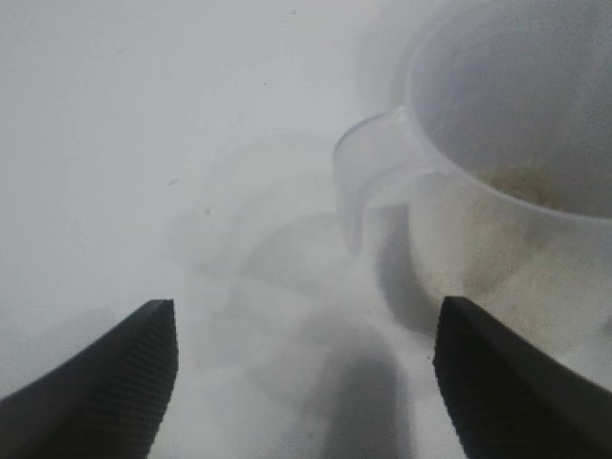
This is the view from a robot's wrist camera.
> Please determine how far apart point 337,19 and point 447,356 are.
Options: 8 cm | 5 cm | 21 cm | 13 cm
21 cm
> If I'm looking through this camera, how far away is point 439,107?
Options: 22 cm | 44 cm
22 cm
> How much is the distance from point 372,406 to point 180,163?
Options: 28 cm | 13 cm | 19 cm
13 cm
> Find the distance between point 318,239 and the camera.
Options: 19 cm | 11 cm
19 cm
